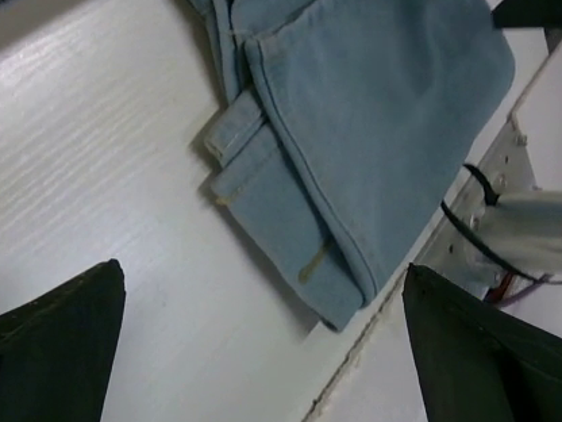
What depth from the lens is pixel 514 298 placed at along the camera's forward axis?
0.500 m

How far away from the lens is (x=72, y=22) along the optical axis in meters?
0.218

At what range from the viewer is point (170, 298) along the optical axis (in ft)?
0.834

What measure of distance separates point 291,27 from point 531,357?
0.737 ft

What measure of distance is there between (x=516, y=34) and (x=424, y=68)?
196 millimetres

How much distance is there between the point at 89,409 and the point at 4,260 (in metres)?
0.105

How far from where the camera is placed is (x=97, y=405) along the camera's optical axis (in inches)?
5.05

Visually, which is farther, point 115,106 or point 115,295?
point 115,106

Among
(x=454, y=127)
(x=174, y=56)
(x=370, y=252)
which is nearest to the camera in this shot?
(x=174, y=56)

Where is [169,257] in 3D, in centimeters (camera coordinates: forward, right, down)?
(25.3, -5.3, 2.2)

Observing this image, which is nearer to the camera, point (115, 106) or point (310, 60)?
point (115, 106)

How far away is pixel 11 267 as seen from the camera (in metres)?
0.205

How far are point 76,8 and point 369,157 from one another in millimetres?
187

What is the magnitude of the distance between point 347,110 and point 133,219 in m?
0.148

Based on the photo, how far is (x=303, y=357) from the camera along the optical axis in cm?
31.7

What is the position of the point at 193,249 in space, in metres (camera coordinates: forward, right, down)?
(0.262, -0.043, 0.019)

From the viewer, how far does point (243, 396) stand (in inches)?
11.27

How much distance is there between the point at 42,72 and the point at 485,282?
14.56 inches

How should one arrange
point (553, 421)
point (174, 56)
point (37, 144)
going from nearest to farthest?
point (553, 421) → point (37, 144) → point (174, 56)

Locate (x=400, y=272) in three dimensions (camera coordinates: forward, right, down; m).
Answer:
(0.380, 0.086, 0.044)

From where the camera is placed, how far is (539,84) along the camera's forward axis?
52.7 cm

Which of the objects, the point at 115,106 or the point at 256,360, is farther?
the point at 256,360

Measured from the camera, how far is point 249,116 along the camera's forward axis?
0.877 feet
